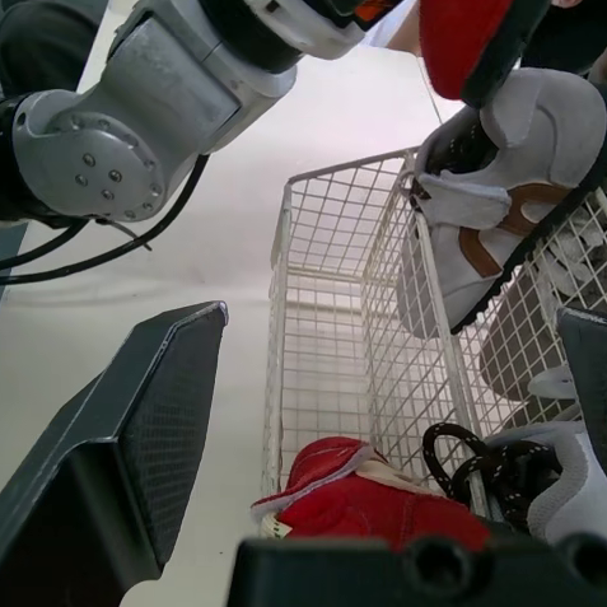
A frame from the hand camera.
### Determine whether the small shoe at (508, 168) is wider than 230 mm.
No.

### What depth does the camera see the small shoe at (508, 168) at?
214 mm.

